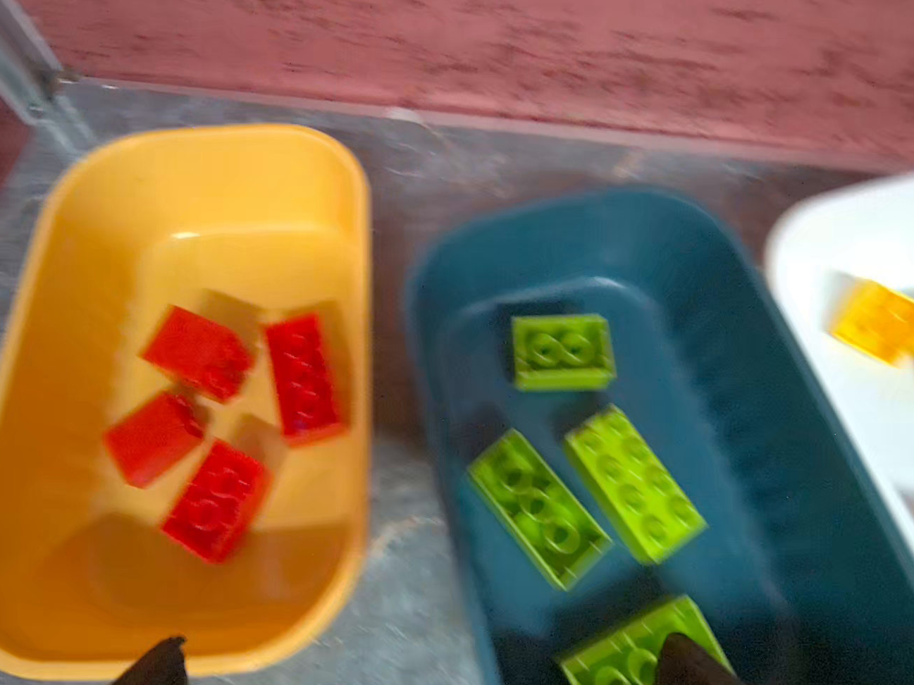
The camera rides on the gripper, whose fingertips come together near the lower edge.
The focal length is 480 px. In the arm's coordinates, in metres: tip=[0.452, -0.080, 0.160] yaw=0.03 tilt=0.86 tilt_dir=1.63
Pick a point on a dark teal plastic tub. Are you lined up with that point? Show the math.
Dark teal plastic tub: pixel (774, 426)
Going straight down, the gripper lands at: (427, 630)
Error right in the picture ≈ 0.161 m
Error up in the picture ≈ 0.080 m
Picture right, in the arm's axes = (cos(yaw), sin(yaw)) = (cos(0.03), sin(0.03)) = (1.000, 0.030)
Picture up, in the arm's axes = (-sin(yaw), cos(yaw)) = (-0.030, 1.000)
Move = error right · picture right + error up · picture up = 0.161 · (1.000, 0.030) + 0.080 · (-0.030, 1.000) = (0.159, 0.085) m
Goal = tip + move = (0.452, -0.080) + (0.159, 0.085) = (0.611, 0.005) m
Length of the move = √(0.159² + 0.085²) = 0.180 m
Lined up (within 0.02 m)? 0.180 ≥ 0.02, so no
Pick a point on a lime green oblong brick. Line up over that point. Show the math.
Lime green oblong brick: pixel (615, 681)
Going straight down, the gripper lands at: (427, 630)
Error right in the picture ≈ 0.080 m
Error up in the picture ≈ -0.018 m
Picture right, in the arm's axes = (cos(yaw), sin(yaw)) = (cos(0.03), sin(0.03)) = (1.000, 0.030)
Picture up, in the arm's axes = (-sin(yaw), cos(yaw)) = (-0.030, 1.000)
Move = error right · picture right + error up · picture up = 0.080 · (1.000, 0.030) + (-0.018) · (-0.030, 1.000) = (0.081, -0.016) m
Goal = tip + move = (0.452, -0.080) + (0.081, -0.016) = (0.533, -0.096) m
Length of the move = √(0.081² + (-0.016)²) = 0.083 m
Already lined up (within 0.02 m)? 0.083 ≥ 0.02, so no
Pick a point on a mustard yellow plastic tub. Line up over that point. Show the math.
Mustard yellow plastic tub: pixel (42, 323)
Going straight down, the gripper lands at: (427, 630)
Error right in the picture ≈ -0.183 m
Error up in the picture ≈ 0.129 m
Picture right, in the arm's axes = (cos(yaw), sin(yaw)) = (cos(0.03), sin(0.03)) = (1.000, 0.030)
Picture up, in the arm's axes = (-sin(yaw), cos(yaw)) = (-0.030, 1.000)
Move = error right · picture right + error up · picture up = -0.183 · (1.000, 0.030) + 0.129 · (-0.030, 1.000) = (-0.187, 0.124) m
Goal = tip + move = (0.452, -0.080) + (-0.187, 0.124) = (0.265, 0.044) m
Length of the move = √((-0.187)² + 0.124²) = 0.224 m
Already lined up (within 0.02 m)? 0.224 ≥ 0.02, so no
